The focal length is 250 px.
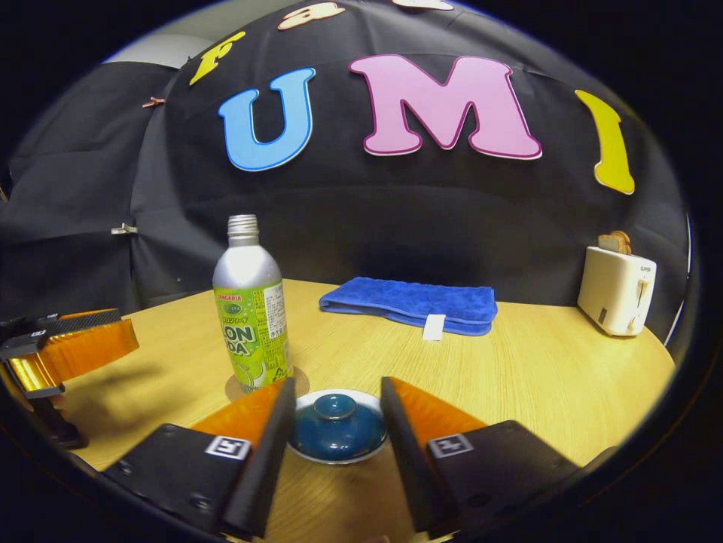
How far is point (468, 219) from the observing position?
461mm

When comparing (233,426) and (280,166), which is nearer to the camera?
(233,426)

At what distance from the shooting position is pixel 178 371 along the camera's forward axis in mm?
233

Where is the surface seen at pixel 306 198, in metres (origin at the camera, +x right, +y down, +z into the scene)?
(-0.133, -0.207, 0.568)

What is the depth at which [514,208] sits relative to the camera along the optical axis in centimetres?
41.0

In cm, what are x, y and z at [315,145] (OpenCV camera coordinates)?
(-10.2, -34.3, 49.9)

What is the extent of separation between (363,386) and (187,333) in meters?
0.336

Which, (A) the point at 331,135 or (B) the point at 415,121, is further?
(A) the point at 331,135

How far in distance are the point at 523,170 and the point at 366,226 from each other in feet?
1.260

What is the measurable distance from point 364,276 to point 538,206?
46.1 cm

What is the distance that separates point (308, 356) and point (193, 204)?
792 mm

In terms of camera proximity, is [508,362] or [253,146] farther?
[253,146]

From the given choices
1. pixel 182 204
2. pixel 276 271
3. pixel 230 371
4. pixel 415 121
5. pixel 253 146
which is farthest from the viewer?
pixel 182 204

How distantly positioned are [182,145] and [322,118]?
0.625m

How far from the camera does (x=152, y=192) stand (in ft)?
2.104

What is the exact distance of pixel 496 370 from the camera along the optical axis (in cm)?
25.8

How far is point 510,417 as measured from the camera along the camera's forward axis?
0.168 metres

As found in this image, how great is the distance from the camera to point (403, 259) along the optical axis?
21.95 inches

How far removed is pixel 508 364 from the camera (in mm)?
266

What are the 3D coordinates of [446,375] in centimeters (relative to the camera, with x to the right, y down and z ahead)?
(10.8, 14.4, 26.2)

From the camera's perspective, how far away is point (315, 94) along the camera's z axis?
0.436m

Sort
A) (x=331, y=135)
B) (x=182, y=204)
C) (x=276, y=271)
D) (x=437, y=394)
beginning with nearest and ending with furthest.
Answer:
1. (x=276, y=271)
2. (x=437, y=394)
3. (x=331, y=135)
4. (x=182, y=204)

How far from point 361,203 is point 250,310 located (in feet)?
1.389
